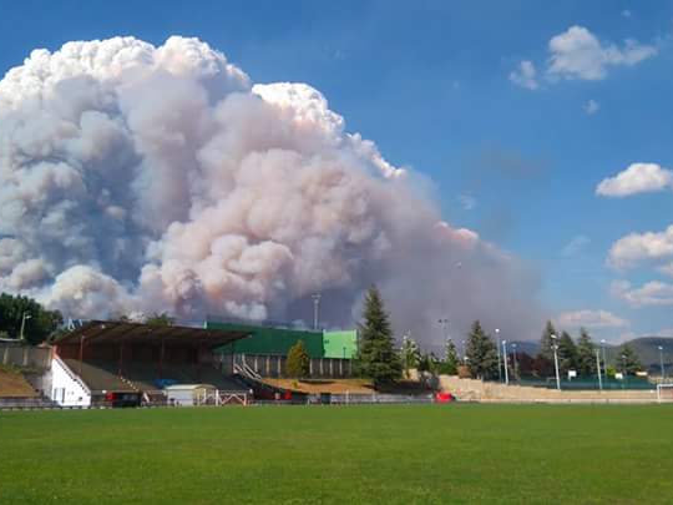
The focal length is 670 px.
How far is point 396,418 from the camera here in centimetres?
3411

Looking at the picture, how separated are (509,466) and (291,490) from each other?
5.21m

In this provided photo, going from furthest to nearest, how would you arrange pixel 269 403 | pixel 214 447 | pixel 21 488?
pixel 269 403 > pixel 214 447 > pixel 21 488

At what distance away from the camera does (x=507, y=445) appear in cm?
1809

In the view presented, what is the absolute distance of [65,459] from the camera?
1405cm

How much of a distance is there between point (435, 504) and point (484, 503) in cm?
70

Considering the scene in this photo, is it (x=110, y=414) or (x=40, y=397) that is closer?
(x=110, y=414)

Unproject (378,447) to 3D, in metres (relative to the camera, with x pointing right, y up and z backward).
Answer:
(1.09, -5.10, -17.58)

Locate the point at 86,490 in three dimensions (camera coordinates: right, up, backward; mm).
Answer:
(-3740, -3564, -9881)

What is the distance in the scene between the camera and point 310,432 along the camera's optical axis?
23.7 m

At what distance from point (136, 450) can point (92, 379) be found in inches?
2069

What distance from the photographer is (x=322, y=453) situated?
1587 centimetres

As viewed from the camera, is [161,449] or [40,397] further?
[40,397]

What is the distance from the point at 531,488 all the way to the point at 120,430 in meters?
17.3

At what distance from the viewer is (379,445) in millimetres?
17961

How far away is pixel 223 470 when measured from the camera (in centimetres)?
1234

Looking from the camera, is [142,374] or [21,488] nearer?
[21,488]

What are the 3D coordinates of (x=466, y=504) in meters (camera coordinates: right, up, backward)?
(1.76, -3.42, -9.16)

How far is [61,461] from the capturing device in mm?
13554

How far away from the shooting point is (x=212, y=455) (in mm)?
15029

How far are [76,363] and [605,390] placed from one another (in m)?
59.6

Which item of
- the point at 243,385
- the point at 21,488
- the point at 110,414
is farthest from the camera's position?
the point at 243,385

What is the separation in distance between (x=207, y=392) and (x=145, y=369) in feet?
46.8
